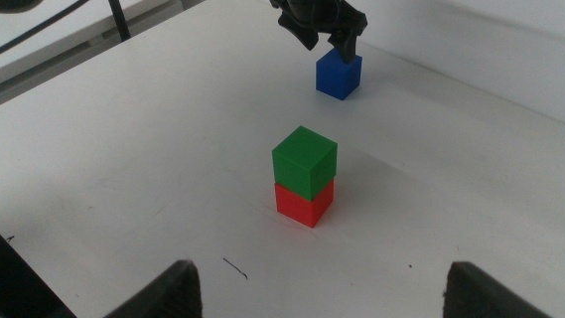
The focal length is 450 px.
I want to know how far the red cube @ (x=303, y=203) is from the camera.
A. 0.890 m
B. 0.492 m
B
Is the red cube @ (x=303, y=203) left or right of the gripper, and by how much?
Left by 0.002 m
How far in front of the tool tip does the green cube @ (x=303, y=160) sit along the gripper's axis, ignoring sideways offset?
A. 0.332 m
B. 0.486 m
A
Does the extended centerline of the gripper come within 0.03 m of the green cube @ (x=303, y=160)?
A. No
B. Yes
A
